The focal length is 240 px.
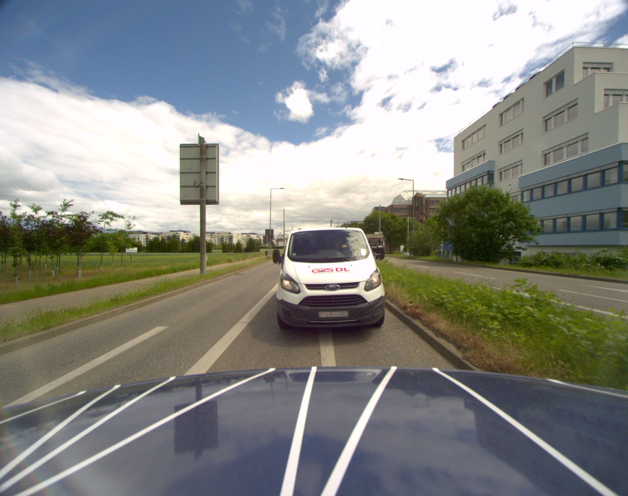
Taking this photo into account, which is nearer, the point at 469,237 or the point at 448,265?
the point at 469,237

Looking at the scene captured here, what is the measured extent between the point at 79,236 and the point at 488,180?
4419 centimetres

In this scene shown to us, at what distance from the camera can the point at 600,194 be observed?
19.7 metres

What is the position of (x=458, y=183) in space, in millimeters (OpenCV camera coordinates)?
(23874, -10608, 39044)

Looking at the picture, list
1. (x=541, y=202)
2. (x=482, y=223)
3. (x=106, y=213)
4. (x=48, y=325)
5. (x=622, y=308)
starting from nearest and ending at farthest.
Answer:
1. (x=48, y=325)
2. (x=622, y=308)
3. (x=482, y=223)
4. (x=106, y=213)
5. (x=541, y=202)

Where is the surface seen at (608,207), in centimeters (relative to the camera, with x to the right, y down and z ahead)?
(2390, -328, 1908)

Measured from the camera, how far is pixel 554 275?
1143 cm

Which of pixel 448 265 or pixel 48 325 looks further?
pixel 448 265

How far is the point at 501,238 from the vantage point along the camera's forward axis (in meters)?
16.8

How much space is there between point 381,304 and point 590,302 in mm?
7264

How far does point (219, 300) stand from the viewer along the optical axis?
25.4 feet

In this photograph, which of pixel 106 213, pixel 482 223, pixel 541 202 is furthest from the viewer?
pixel 541 202

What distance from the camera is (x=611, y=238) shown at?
18.9m

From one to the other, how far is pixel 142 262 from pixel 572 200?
152 feet

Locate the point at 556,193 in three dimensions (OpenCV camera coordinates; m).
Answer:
(24.11, -5.38, 23.42)

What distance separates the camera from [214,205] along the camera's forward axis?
1347cm

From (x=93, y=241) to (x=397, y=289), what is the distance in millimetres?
23912

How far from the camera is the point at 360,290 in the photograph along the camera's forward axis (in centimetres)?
366

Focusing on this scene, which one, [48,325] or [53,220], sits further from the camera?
[53,220]

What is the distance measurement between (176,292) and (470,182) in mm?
41963

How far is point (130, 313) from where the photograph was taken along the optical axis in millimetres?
6012

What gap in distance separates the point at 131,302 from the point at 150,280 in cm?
1187

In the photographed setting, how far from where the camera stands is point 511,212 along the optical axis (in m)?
15.4
